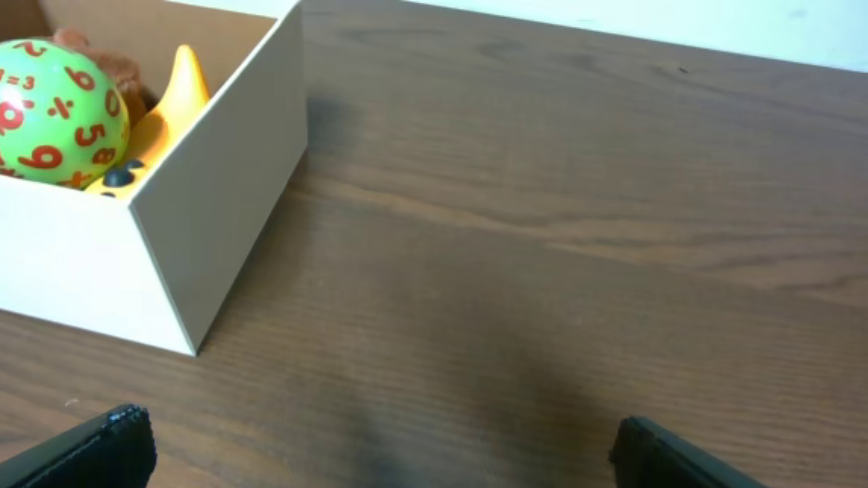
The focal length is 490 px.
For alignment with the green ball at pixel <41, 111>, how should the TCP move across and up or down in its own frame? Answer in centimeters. left by 13.6, up by 4.8
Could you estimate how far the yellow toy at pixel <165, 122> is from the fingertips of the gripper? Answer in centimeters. 23.4
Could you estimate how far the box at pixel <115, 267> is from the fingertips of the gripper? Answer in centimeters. 15.1
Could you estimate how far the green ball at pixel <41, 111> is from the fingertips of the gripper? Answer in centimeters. 19.5
